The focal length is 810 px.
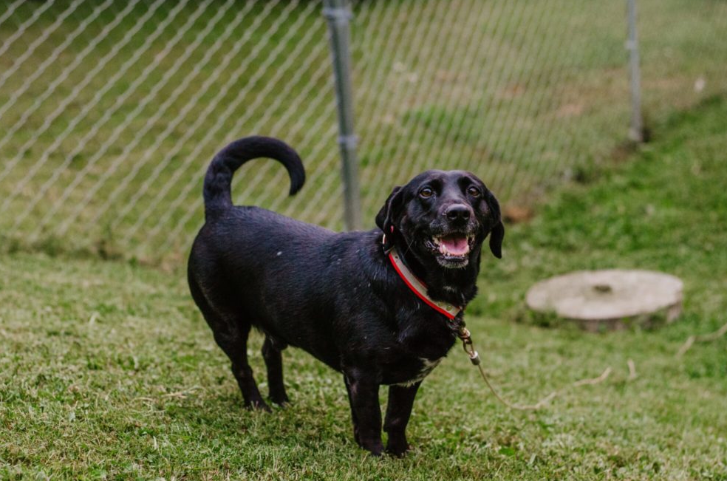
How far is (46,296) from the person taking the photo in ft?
13.6

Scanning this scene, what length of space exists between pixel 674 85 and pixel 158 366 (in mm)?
7606

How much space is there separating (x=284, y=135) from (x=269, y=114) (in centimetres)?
24

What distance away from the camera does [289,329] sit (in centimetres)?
313

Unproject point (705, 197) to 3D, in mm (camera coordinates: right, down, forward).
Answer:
(3005, -377, 7129)

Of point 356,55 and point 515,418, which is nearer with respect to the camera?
point 515,418

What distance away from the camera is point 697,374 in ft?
16.3

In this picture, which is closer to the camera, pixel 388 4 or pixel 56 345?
pixel 56 345

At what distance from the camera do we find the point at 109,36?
7801mm

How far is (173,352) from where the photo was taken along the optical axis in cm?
380

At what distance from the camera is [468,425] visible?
355 cm

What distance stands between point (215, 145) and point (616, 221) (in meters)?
3.62

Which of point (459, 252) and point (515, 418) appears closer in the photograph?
point (459, 252)

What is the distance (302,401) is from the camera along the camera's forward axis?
356cm

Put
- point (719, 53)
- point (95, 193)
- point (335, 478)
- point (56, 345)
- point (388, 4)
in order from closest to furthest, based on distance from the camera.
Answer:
1. point (335, 478)
2. point (56, 345)
3. point (95, 193)
4. point (388, 4)
5. point (719, 53)

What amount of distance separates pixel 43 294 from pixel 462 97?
5016 millimetres

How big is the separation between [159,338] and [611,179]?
16.9 feet

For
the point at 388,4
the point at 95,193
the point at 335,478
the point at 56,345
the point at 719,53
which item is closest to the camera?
the point at 335,478

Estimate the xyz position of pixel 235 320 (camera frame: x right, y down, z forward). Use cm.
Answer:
(-52, 32, 328)

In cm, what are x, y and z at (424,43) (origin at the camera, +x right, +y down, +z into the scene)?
(62, -198, 817)

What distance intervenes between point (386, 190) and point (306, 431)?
382 centimetres

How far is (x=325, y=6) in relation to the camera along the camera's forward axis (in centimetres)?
508

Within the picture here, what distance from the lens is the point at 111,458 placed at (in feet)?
8.64
